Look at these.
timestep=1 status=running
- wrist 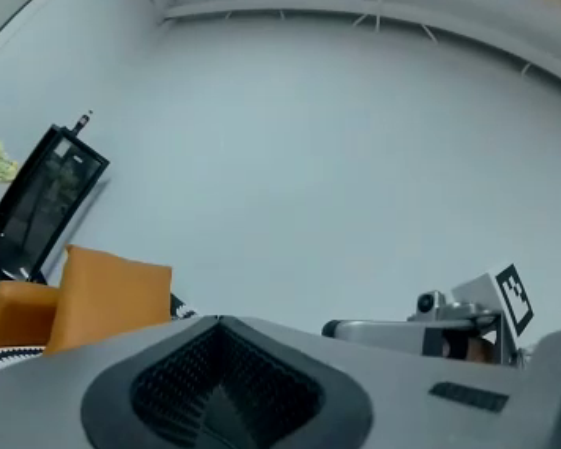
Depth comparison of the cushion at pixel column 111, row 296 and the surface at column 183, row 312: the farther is the surface at column 183, row 312.
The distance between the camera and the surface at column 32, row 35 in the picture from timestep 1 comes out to 815 millimetres.
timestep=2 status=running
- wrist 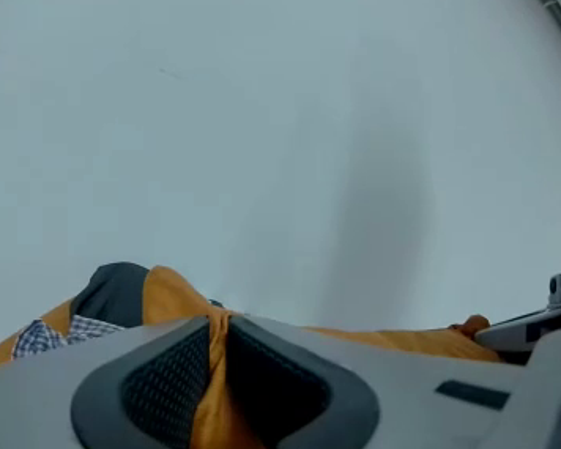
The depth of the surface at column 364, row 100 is 478 millimetres.
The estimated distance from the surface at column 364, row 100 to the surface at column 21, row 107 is 769 millimetres.
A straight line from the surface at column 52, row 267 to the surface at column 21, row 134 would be 310 millimetres long.
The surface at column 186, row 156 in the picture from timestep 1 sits 1218 millimetres from the camera.
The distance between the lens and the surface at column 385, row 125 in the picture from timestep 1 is 1102 millimetres.
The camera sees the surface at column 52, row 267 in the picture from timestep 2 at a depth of 353 millimetres.
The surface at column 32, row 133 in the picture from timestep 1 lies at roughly 1179 millimetres from the camera.
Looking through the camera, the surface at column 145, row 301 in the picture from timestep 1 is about 618 millimetres away.
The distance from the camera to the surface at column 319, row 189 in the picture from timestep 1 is 1044 millimetres.
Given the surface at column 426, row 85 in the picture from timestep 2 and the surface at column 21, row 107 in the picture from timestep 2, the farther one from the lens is the surface at column 426, row 85 in the picture from timestep 2.
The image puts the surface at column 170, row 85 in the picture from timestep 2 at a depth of 374 millimetres.
